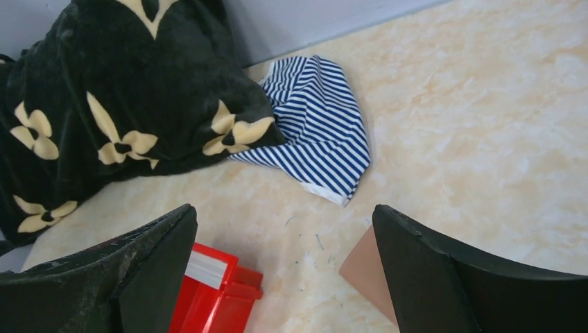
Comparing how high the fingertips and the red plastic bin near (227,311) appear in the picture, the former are higher.
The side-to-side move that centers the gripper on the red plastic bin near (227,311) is 7.1 cm to the left.
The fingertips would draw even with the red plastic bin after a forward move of 1.3 cm.
